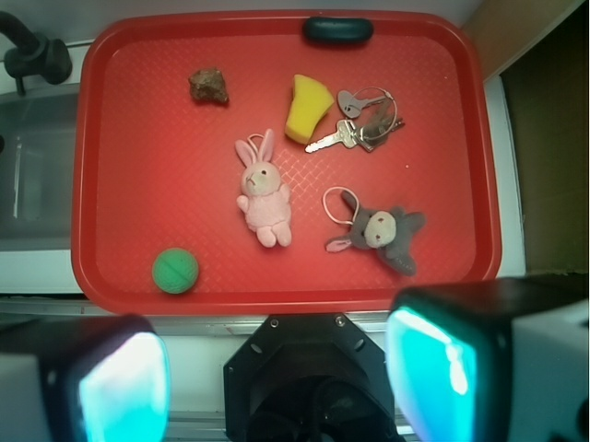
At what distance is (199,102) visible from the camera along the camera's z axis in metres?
0.300

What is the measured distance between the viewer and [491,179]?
0.281 meters

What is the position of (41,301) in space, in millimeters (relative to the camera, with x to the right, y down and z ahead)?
(-244, 78, 293)

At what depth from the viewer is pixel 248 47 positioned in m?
0.305

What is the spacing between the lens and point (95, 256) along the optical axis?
0.284 metres

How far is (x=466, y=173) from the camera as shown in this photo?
29.5 cm

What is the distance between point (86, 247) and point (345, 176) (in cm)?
25.5

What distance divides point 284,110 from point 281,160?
0.167 feet

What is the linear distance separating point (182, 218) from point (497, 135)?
1.091ft

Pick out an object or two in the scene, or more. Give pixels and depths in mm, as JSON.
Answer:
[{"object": "red tray", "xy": [276, 299], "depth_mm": 272}, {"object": "yellow sponge wedge", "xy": [308, 108], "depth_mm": 278}, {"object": "pink bunny toy", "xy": [263, 191], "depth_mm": 259}, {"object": "grey mouse toy", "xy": [382, 231], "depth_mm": 267}, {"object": "green ball", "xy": [175, 270], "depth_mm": 261}, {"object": "rock", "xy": [209, 84], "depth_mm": 282}]

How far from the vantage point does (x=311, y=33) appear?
0.965ft

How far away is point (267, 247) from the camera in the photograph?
26.4cm

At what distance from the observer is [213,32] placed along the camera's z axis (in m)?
0.303

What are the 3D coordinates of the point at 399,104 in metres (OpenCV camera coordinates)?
(0.120, -0.122, 0.300)

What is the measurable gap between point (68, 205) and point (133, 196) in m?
0.076
